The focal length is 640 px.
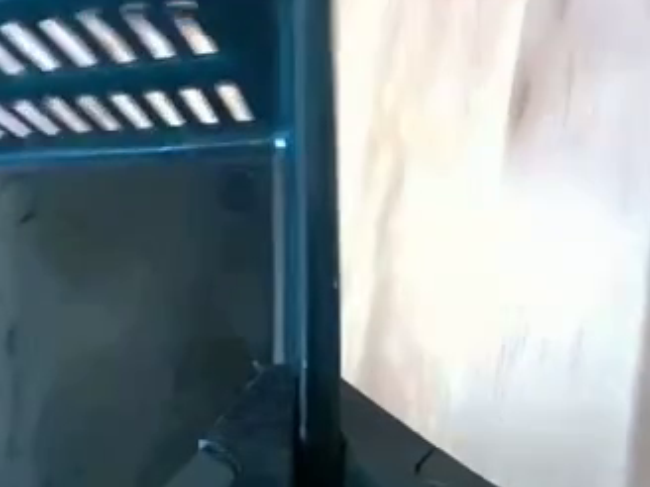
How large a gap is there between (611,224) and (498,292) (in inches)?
1.48

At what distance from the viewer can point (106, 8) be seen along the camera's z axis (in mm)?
124

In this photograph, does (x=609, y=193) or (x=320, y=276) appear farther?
(x=609, y=193)

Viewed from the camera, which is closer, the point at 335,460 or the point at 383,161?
the point at 335,460

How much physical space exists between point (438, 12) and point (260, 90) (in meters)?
0.10

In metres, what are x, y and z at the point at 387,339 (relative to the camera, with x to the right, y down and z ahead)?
(0.018, 0.029, 0.192)

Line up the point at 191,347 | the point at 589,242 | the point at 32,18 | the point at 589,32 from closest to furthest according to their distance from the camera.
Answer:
the point at 32,18 → the point at 191,347 → the point at 589,242 → the point at 589,32

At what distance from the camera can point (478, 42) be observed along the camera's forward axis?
8.67 inches

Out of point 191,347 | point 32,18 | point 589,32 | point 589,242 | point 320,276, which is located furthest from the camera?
point 589,32

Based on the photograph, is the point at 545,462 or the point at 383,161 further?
the point at 383,161

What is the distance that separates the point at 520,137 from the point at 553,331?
2.40 inches

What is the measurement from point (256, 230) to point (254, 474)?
11.2 centimetres

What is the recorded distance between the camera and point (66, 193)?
0.18m

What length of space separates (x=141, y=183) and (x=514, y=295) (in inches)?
4.40

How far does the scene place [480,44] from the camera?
220mm

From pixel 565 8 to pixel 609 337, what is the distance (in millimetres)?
107

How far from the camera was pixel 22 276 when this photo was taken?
0.588 ft

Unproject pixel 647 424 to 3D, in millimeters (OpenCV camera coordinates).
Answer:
(85, 49, 178)

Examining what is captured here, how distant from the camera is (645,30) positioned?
215 mm

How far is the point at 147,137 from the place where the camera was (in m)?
0.18

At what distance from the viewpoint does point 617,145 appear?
20.4 centimetres

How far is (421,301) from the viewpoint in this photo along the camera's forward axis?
0.19 meters

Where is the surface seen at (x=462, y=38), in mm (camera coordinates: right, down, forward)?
(44, -67, 222)
